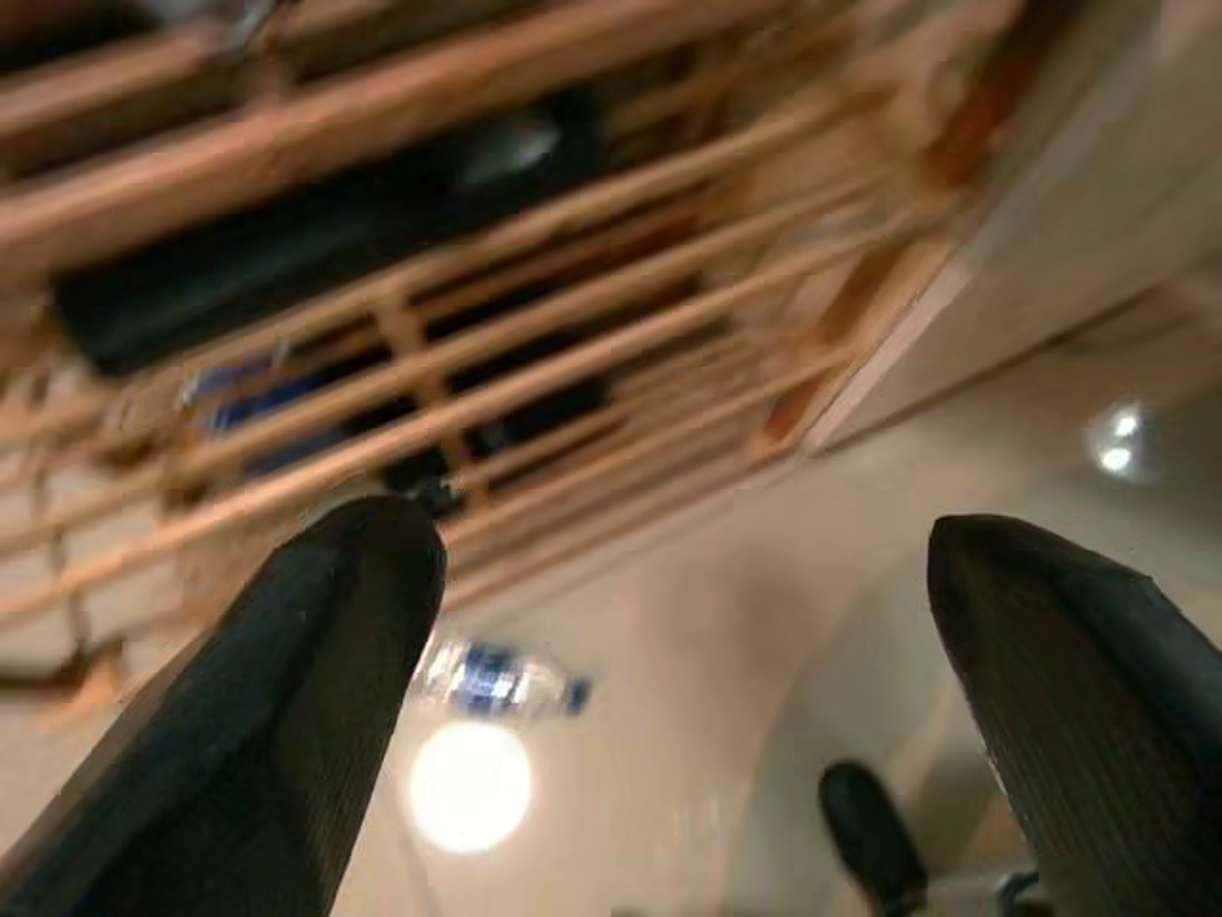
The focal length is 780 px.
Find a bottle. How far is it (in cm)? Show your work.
Position in the image: (472, 677)
Edges: (493, 717), (509, 648)
Apparent span = sqrt((509 - 493)^2 + (717 - 648)^2) = 71 px
Actual span ≈ 6.5 cm
Depth = focal length * actual span / apparent span = 780 * 6.5 / 71 = 71.4 cm
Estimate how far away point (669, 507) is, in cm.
81.5
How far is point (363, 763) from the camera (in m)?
0.077
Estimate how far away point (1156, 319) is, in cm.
87.9
